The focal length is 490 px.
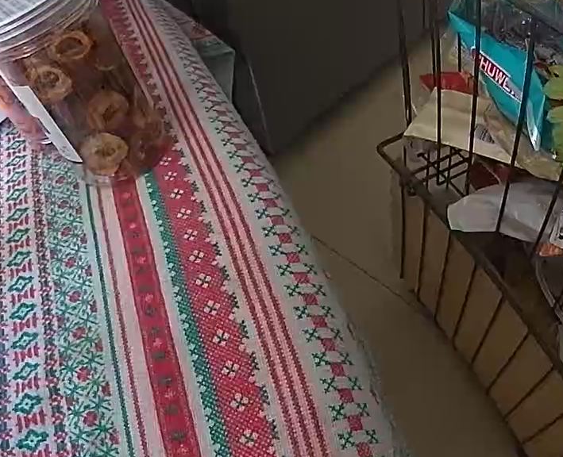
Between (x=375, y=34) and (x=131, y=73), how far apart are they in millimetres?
541

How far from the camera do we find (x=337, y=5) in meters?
0.590

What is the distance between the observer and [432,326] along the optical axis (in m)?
0.508

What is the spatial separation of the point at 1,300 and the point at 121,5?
314 millimetres

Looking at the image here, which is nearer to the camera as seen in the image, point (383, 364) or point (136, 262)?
point (136, 262)

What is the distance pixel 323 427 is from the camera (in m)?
0.166

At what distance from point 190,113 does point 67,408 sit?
0.182 m

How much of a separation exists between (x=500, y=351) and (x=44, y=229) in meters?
0.335

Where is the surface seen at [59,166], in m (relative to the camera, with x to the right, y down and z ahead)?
(-0.133, -0.045, 0.284)

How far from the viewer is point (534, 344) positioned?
0.294 m

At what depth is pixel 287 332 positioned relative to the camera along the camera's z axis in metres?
0.192

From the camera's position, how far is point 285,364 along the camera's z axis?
18.3 centimetres

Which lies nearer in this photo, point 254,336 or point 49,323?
point 254,336

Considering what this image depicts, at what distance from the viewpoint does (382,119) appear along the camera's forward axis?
0.708 meters

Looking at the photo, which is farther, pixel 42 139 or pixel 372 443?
pixel 42 139

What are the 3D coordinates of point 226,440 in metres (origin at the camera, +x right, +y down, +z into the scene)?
(-0.019, 0.078, 0.168)

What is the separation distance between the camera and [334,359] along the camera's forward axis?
0.187 m

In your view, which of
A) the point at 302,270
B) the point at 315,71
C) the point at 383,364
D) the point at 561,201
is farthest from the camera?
the point at 315,71

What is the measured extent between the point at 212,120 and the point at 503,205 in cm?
17.6

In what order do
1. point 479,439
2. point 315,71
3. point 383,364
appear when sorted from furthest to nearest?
point 315,71 > point 383,364 > point 479,439

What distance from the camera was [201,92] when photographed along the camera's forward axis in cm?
30.1

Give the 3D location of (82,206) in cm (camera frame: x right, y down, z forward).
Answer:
(-10.8, -1.6, 25.8)

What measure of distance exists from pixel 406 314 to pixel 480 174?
0.240 meters
